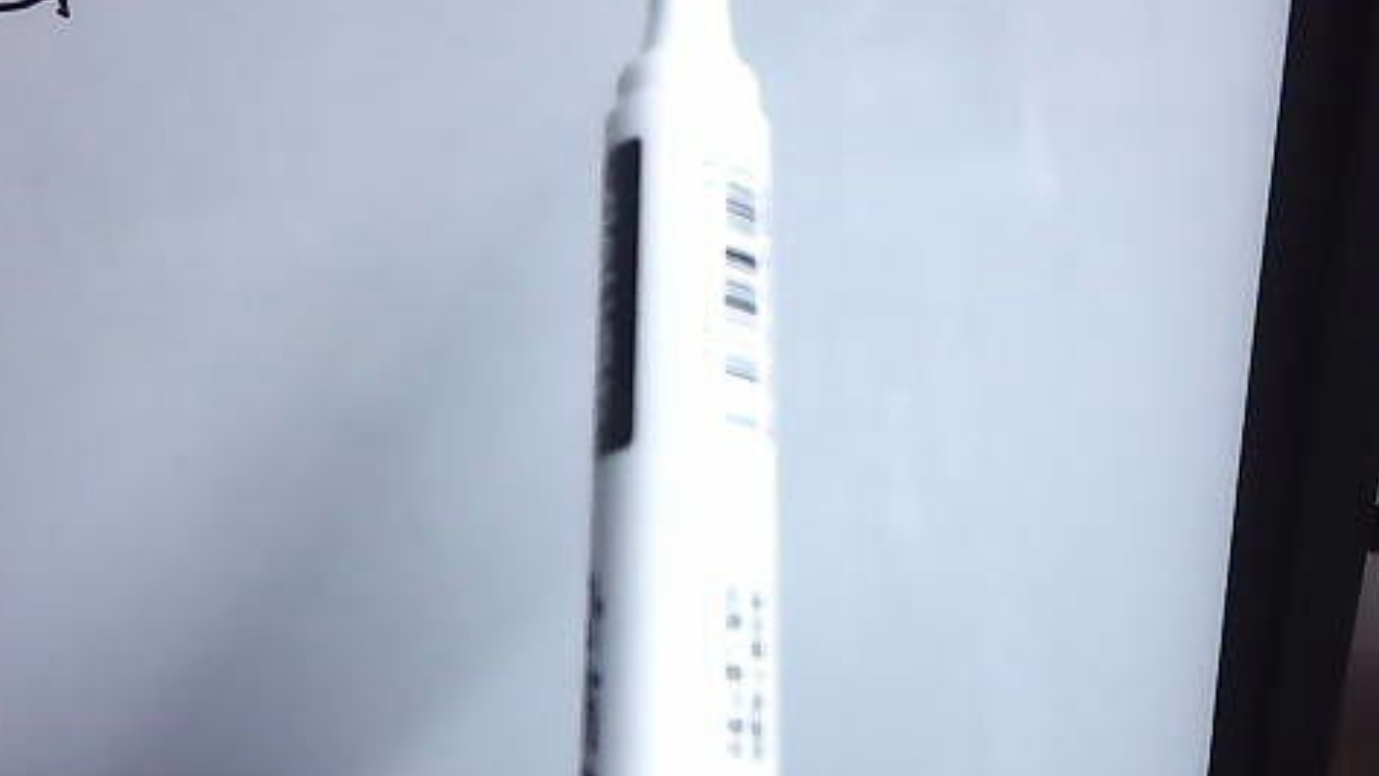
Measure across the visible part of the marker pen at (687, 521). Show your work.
Real size ≈ 1.5 cm
Endpoints: (597, 517), (780, 526)
Size in pixels = √((780 - 597)² + (526 - 517)²) = 183 px
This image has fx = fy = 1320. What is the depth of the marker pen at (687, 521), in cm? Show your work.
Depth = focal length · real size / size in pixels = 1320 · 1.5 / 183 = 10.8 cm
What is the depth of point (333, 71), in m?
0.373
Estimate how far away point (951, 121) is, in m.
0.364
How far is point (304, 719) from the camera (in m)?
0.519
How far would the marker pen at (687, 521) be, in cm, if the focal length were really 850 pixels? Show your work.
Depth = focal length · real size / size in pixels = 850 · 1.5 / 183 = 7.0 cm
